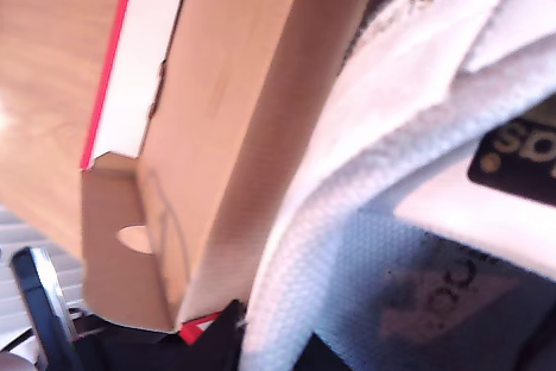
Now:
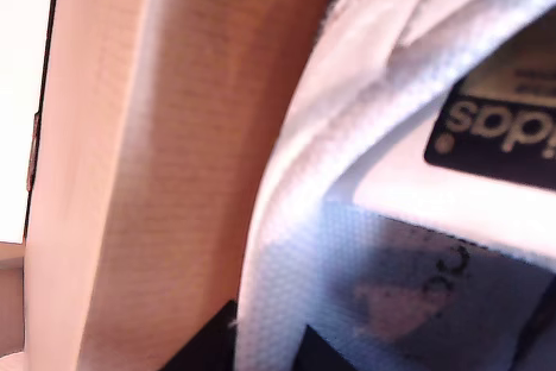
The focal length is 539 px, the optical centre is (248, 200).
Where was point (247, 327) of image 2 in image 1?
moved
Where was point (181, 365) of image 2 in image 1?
on the gripper
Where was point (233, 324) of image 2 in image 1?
on the gripper
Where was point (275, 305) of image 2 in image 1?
moved
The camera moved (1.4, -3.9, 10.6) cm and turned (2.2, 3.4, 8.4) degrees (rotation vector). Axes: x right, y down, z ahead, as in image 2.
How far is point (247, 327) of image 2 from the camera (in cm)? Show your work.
Same point in image 1: it moved, so can't triangulate
Depth by eye ≈ 9.3 cm
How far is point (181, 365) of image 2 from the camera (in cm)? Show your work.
Same point in image 1: it moves with the camera, so can't triangulate
Depth by eye ≈ 9.6 cm
